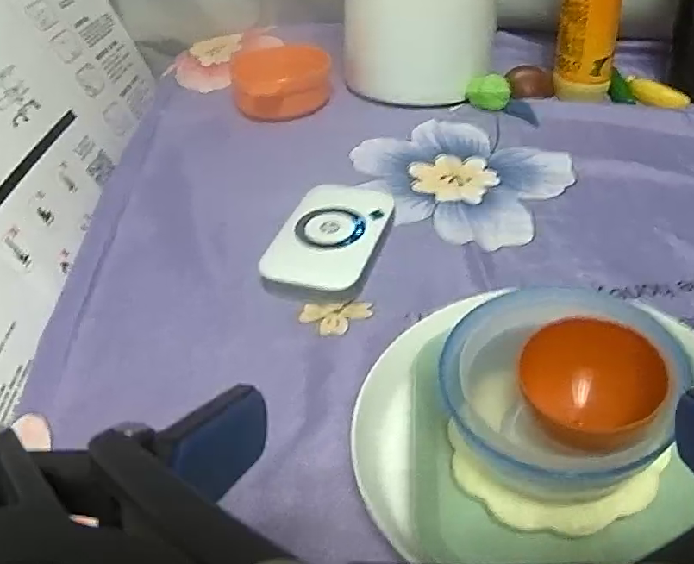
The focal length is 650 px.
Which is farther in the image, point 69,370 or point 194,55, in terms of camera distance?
point 194,55

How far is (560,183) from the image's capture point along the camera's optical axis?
0.44 m

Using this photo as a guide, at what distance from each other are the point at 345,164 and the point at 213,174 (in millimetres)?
101

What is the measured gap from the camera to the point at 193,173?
47.9 cm

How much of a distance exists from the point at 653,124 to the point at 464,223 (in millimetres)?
236

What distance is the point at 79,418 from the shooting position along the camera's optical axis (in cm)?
31.1

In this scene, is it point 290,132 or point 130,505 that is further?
point 290,132

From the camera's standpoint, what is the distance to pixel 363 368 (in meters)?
0.32

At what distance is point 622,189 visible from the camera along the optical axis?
434mm

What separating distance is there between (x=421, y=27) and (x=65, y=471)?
1.611 feet

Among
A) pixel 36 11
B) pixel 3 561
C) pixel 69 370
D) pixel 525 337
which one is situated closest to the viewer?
pixel 3 561

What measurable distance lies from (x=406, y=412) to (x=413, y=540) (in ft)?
0.21

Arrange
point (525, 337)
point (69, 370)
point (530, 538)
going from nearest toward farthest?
point (530, 538) < point (525, 337) < point (69, 370)

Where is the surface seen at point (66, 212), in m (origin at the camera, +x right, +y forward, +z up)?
(-0.220, 0.463, 0.049)

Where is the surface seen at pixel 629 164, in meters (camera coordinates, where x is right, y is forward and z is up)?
(0.220, 0.461, 0.092)

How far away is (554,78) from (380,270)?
0.30m

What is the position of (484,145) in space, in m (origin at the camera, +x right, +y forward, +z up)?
(0.108, 0.491, 0.108)

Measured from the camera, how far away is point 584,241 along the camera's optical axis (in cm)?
39.2

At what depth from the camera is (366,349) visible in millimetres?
330

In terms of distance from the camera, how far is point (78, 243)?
459 millimetres

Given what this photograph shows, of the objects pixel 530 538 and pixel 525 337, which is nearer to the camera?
pixel 530 538

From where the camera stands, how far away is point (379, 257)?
392mm

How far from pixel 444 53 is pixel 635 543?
0.43 metres
